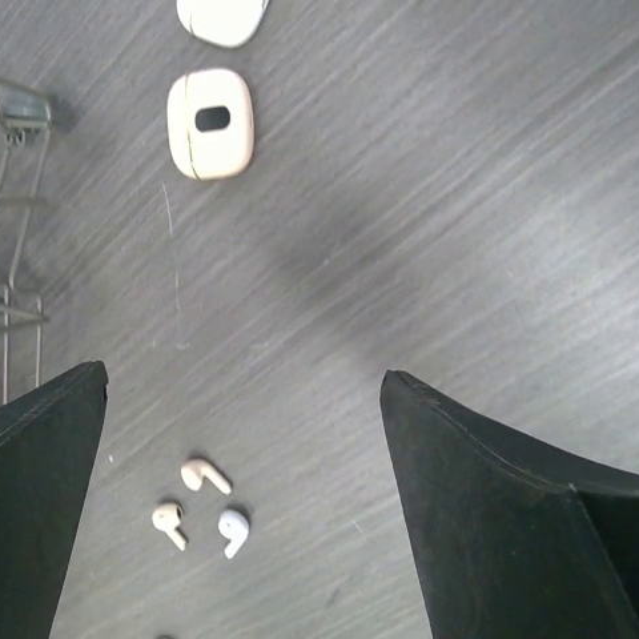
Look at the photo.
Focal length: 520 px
The Euclidean distance from the gripper fingertips to the white earbud at (232, 522) is 18.7 cm.
